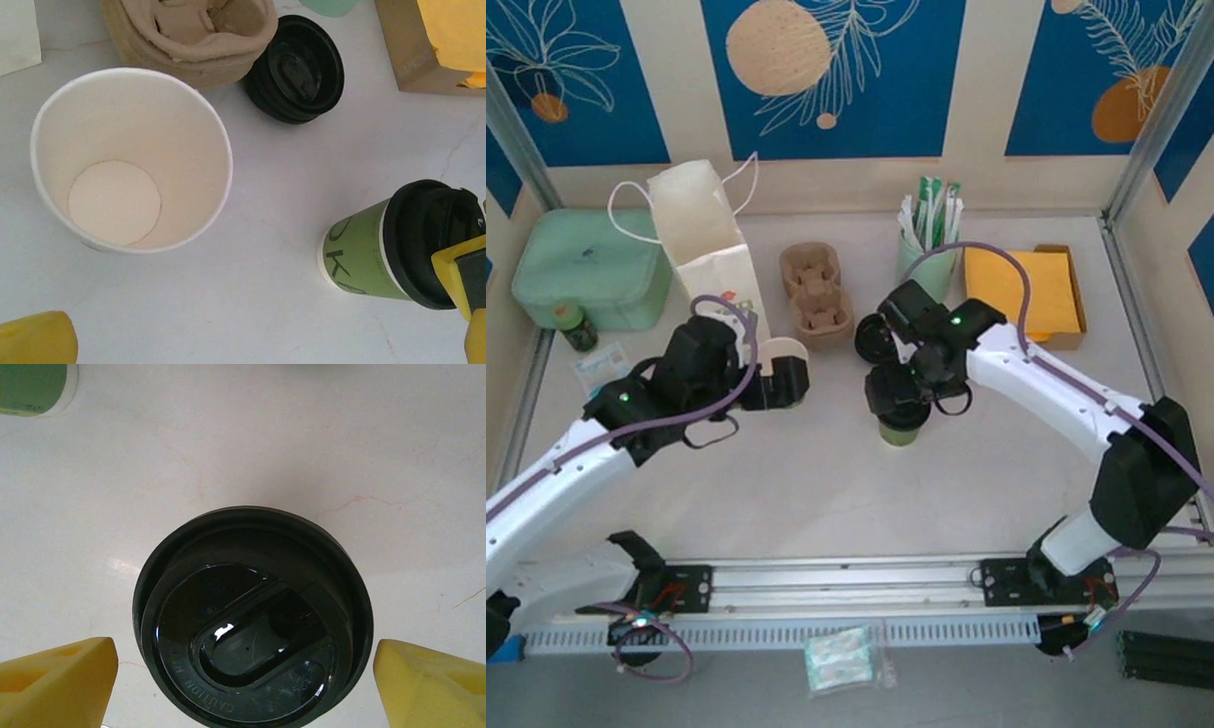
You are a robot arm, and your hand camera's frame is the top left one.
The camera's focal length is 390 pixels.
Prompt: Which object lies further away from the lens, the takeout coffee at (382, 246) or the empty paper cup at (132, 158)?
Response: the empty paper cup

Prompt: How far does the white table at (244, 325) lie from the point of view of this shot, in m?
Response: 0.304 m

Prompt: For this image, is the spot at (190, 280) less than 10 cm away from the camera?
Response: no

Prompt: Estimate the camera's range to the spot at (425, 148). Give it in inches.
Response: 17.4 in

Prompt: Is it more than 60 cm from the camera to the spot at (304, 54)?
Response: no

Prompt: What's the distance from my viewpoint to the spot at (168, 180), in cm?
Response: 27.4 cm

